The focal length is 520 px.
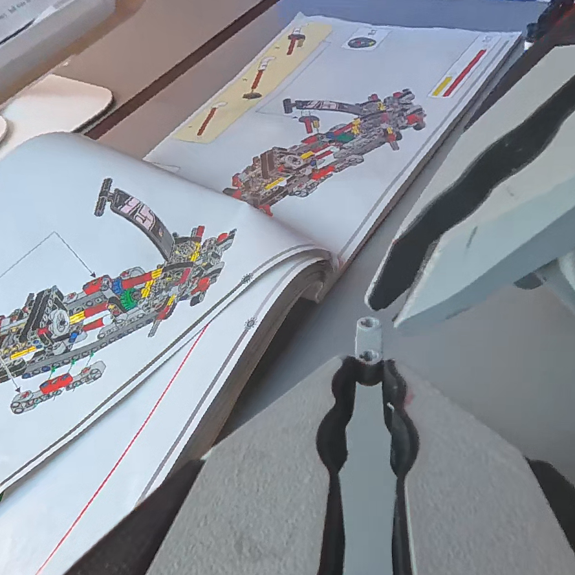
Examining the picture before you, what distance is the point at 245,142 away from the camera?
0.386m

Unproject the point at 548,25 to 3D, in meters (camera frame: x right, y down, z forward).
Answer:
(0.163, -0.152, 0.344)

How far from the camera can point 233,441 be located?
98mm

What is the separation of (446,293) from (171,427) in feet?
0.421

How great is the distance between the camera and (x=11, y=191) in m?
0.347

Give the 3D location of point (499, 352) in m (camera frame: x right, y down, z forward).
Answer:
(0.092, 0.029, 0.212)

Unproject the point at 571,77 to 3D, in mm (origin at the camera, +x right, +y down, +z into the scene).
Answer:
(83, -57, 157)

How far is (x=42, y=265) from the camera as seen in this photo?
31.2cm

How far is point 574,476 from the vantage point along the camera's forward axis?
0.163 meters

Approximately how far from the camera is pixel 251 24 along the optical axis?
547mm

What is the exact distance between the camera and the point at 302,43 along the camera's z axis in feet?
1.553

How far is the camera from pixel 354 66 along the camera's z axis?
1.407 ft

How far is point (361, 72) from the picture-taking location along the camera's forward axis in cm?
41.9
